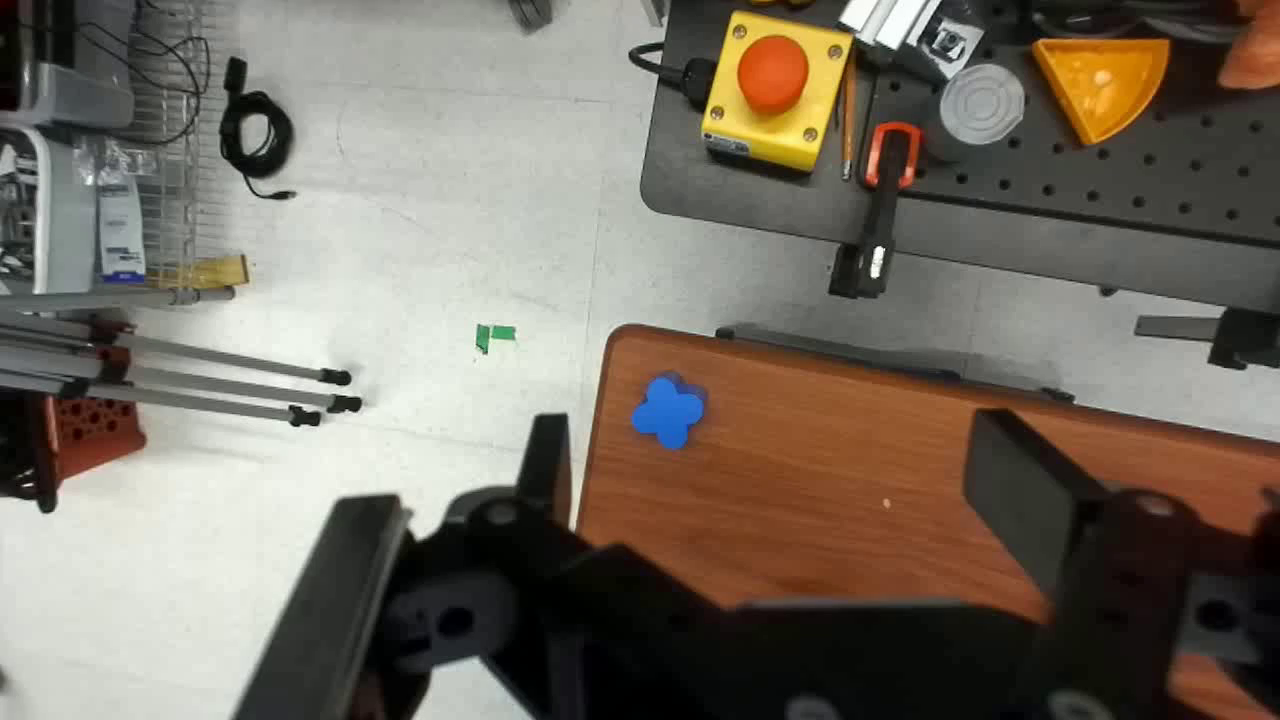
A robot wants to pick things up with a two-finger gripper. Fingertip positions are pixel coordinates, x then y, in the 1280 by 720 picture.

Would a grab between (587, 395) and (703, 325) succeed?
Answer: No

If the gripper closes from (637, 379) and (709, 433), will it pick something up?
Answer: Yes

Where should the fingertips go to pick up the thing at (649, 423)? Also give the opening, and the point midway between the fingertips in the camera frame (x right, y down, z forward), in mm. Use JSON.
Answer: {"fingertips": [[636, 379], [712, 428]], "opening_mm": 57, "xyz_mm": [22, 28, 467]}

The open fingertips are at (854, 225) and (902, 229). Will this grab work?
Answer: Yes

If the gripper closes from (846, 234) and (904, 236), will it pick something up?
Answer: Yes

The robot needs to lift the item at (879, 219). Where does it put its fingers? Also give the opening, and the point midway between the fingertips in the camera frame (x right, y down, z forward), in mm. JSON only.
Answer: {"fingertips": [[854, 202], [912, 205]], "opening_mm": 35, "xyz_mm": [155, -100, 466]}

